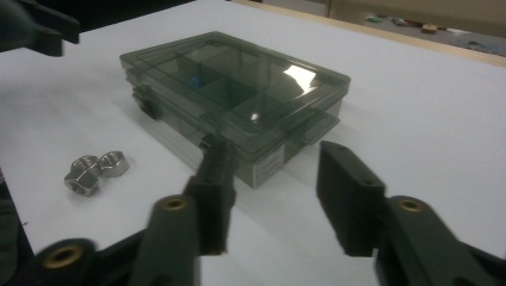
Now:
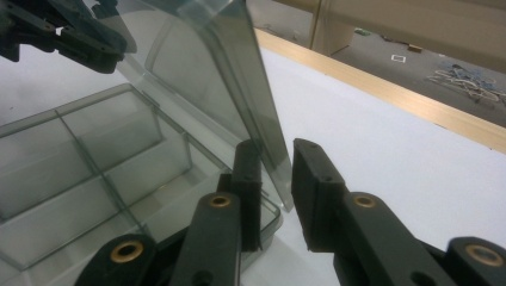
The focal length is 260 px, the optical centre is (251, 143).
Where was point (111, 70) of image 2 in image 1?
moved
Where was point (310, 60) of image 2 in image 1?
[338, 25]
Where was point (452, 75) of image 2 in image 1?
hidden
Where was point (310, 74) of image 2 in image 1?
[341, 31]
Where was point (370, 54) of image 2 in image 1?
hidden
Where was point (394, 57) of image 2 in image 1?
hidden
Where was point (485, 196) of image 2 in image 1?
[488, 90]
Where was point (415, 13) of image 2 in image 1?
out of view
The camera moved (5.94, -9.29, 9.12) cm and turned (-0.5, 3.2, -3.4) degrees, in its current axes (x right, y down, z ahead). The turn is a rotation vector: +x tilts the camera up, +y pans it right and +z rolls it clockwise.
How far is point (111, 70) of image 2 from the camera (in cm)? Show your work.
Match in image 1: it moved, so can't triangulate
Depth by eye ≈ 21.5 cm
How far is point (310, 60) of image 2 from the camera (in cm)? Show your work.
Match in image 1: (338, 25)
Lens distortion: small
With the camera's turn undone = (338, 25) rotated by (0.5, -3.2, 3.4) degrees = (329, 29)
Parallax in y = 29 − 60 = -31 px
Pixels from centre = 29 − 143 = -114 px
Depth = (focal length × move down − pixels from centre × move ahead) ÷ parallax = (260 × (-9.29) − (-114) × 9.12) ÷ (-31) = (-2415.4 − (-1039.68)) ÷ (-31) = -1375.72 ÷ (-31) = 44.4 cm
